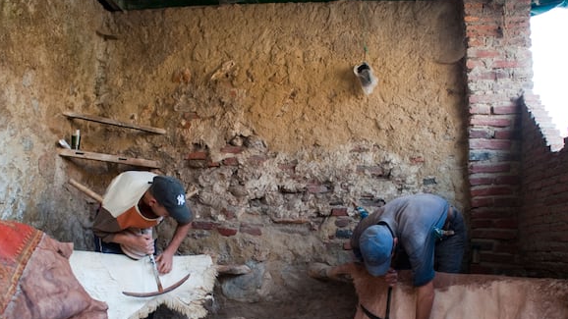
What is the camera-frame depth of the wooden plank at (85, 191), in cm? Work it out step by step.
Opposite edges: (68, 179), (102, 201)
Actual span across the line of sight ≈ 29.8 cm
Apparent span = √((102 − 68)² + (201 − 179)²) = 40 px
Focal length ≈ 480 px
Depth = focal length × actual span ÷ apparent span = 480 × 29.8 ÷ 40 = 357.6 cm
